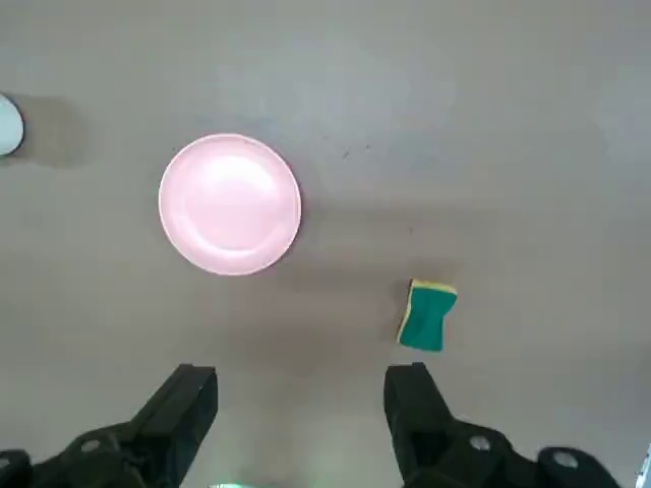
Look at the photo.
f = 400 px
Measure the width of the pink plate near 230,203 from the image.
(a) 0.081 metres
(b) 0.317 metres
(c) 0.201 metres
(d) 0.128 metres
c
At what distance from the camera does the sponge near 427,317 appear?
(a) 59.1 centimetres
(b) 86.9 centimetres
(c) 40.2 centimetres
a
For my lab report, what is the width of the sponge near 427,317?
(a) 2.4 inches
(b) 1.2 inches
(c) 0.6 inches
a
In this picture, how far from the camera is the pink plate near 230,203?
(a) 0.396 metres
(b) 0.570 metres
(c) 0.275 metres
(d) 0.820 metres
b
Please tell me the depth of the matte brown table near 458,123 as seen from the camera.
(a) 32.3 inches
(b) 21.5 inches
b
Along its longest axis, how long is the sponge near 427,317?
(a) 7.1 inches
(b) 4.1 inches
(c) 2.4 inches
b
